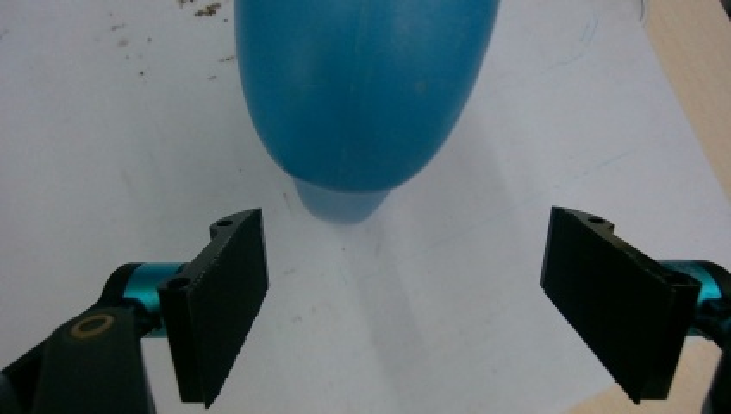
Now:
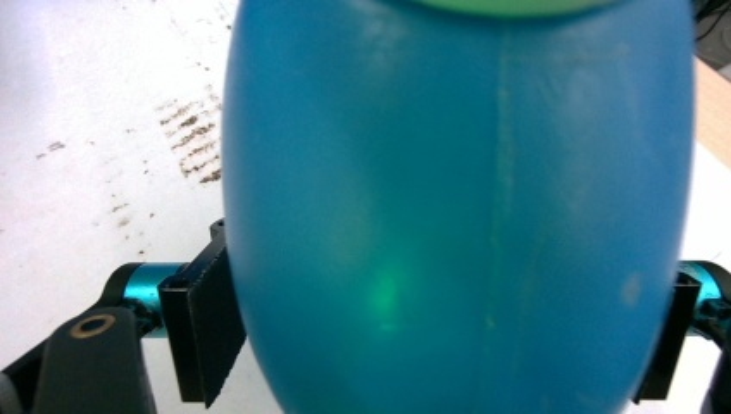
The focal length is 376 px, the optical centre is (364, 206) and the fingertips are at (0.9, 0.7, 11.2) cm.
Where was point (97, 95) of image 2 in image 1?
out of view
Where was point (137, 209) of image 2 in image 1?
[134, 30]
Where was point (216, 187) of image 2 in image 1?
[211, 22]
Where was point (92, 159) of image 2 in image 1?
out of view
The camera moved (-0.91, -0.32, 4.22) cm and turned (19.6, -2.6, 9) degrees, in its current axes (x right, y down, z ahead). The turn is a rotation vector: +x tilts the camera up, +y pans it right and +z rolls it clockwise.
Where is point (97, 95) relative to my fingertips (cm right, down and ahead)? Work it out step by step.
Same point in image 1: out of view, so can't triangulate
Depth by eye: about 24.7 cm
Right of the camera: about -17.8 cm
Down from the camera: about -7.4 cm
Offset = (right, down, depth) - fingertips = (-17.8, -7.4, 24.7) - (0.9, 0.7, 11.2) = (-18.7, -8.1, 13.5) cm
Would closing now pinch that exact spot? no
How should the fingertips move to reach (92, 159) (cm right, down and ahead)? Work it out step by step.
Same point in image 1: out of view, so can't triangulate
Depth by eye: about 22.6 cm
Right of the camera: about -16.6 cm
Down from the camera: about -2.9 cm
Offset = (right, down, depth) - fingertips = (-16.6, -2.9, 22.6) - (0.9, 0.7, 11.2) = (-17.5, -3.6, 11.4) cm
Would closing now pinch that exact spot? no
